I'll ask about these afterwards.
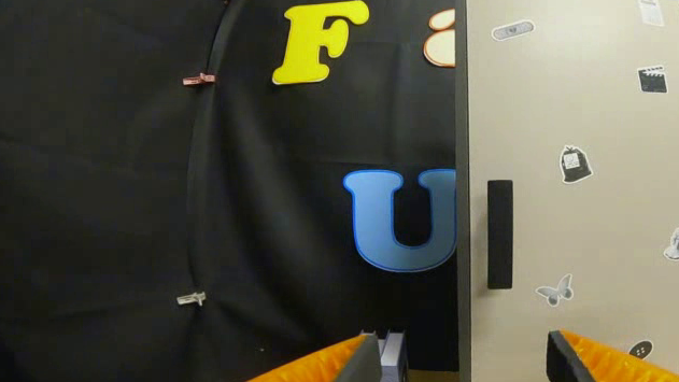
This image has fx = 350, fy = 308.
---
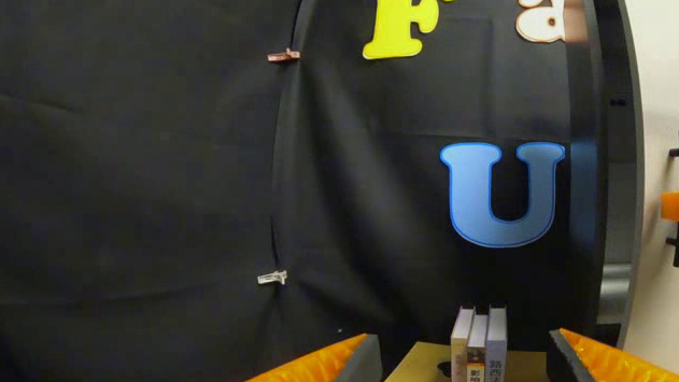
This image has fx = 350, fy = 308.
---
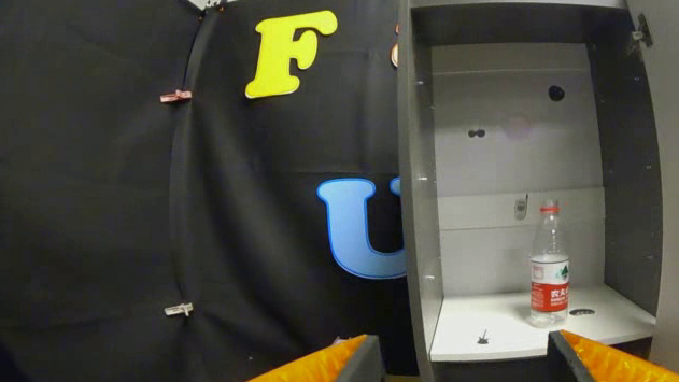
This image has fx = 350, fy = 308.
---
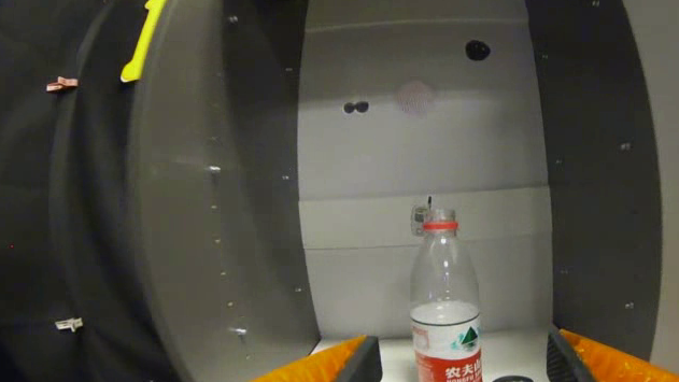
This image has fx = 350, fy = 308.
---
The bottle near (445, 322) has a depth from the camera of 252 mm.
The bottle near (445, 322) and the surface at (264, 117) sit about 315 mm from each other.
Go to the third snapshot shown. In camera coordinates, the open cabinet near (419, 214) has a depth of 450 mm.
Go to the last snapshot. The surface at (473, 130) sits 446 mm from the camera.
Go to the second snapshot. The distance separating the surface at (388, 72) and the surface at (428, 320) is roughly 806 mm.
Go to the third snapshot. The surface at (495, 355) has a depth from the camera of 389 mm.
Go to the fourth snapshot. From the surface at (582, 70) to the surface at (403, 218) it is 307 mm.
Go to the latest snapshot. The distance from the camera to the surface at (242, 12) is 318 mm.
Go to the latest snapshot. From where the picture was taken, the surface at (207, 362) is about 237 mm away.
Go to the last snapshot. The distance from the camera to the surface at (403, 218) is 455 mm.
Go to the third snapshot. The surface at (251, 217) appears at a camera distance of 982 mm.
